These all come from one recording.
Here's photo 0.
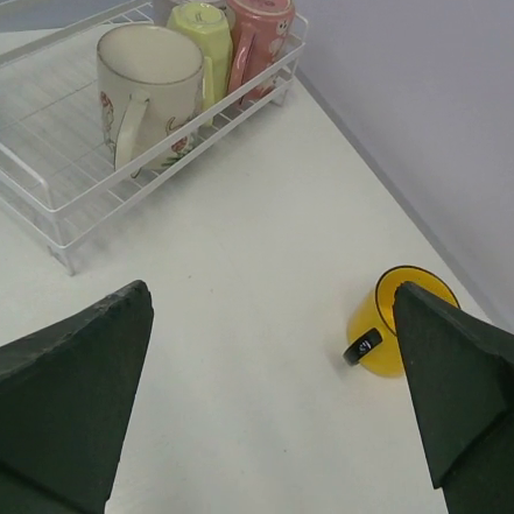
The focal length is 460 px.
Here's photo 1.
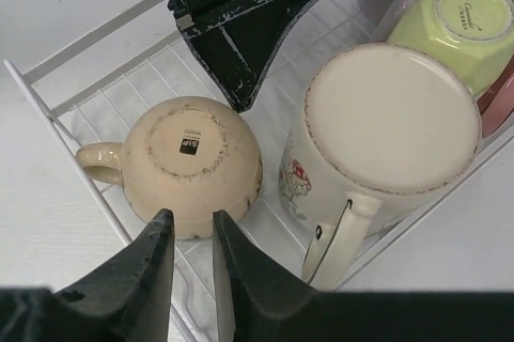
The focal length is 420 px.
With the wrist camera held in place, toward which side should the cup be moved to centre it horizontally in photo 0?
right
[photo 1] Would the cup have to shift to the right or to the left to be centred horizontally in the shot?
left
